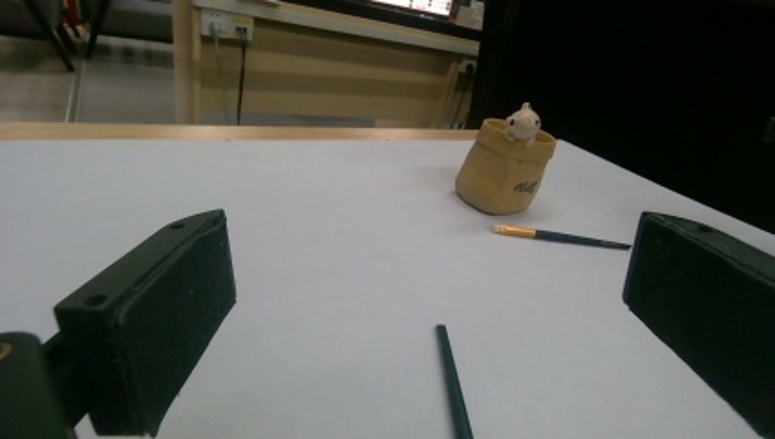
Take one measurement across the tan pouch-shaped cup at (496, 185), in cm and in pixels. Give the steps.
Actual size ≈ 7.4 cm
Edges: (483, 212), (519, 140)
Size in the image = √((519 - 483)² + (212 - 140)²) = 80 px
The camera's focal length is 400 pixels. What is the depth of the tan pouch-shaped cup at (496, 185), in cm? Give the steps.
Depth = focal length · actual size / size in the image = 400 · 7.4 / 80 = 37.0 cm
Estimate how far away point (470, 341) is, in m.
0.232
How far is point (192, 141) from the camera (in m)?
0.386
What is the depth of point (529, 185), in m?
0.382
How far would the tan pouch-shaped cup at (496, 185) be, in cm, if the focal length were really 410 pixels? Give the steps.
Depth = focal length · actual size / size in the image = 410 · 7.4 / 80 = 37.9 cm
